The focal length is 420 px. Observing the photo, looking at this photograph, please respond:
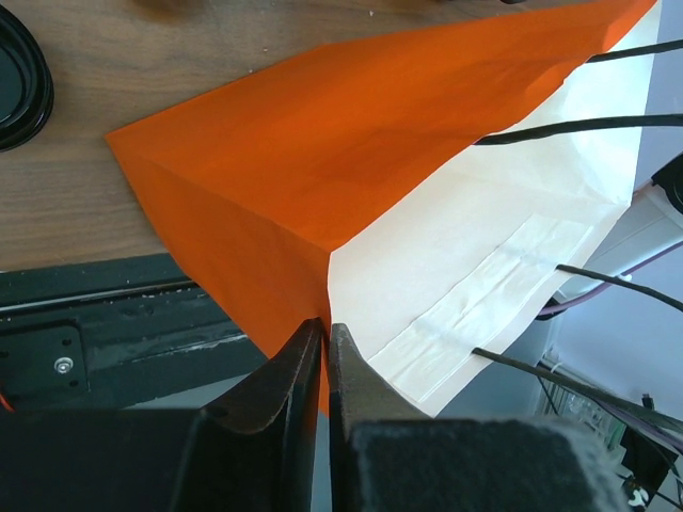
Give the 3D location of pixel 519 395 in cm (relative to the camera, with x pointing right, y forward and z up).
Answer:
(34.5, 83.6, -27.5)

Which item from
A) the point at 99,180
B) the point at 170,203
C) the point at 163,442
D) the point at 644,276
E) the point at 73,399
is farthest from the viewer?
the point at 644,276

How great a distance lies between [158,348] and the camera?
0.39 m

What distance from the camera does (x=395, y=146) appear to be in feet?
0.54

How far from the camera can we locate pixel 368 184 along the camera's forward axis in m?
0.14

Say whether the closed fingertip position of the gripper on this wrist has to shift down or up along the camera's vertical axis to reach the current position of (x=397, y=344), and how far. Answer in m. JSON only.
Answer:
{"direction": "down", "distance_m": 0.028}

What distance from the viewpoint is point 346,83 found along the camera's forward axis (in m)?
0.24

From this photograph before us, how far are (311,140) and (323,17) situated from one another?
247 millimetres

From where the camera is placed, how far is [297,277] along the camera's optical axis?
0.14 metres

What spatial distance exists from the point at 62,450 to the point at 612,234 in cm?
43.6

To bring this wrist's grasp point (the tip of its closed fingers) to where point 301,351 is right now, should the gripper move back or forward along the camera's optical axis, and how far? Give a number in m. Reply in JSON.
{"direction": "back", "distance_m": 0.039}

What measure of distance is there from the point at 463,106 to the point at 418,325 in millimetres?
145

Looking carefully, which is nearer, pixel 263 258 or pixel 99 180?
pixel 263 258

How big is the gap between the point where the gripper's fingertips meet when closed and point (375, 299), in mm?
125

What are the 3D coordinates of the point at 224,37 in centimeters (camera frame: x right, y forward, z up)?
(-10.0, 33.5, 18.0)

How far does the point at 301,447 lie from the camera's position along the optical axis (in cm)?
8.9

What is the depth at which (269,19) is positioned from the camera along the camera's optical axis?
0.35 m

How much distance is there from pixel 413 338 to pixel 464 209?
119mm

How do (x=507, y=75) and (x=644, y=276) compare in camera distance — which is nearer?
(x=507, y=75)

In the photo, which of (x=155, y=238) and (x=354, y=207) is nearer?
(x=354, y=207)

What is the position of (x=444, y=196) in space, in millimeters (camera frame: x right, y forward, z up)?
(75, 323, 49)

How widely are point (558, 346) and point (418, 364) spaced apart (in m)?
0.71

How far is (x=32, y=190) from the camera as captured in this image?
0.30 meters

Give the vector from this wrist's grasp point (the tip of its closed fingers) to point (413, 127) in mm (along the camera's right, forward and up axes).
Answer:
(36, 26, 80)

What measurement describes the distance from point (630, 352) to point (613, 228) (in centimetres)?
48.6

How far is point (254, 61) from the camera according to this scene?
354mm

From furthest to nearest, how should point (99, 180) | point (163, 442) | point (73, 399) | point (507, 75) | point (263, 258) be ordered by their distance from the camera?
point (73, 399)
point (99, 180)
point (507, 75)
point (263, 258)
point (163, 442)
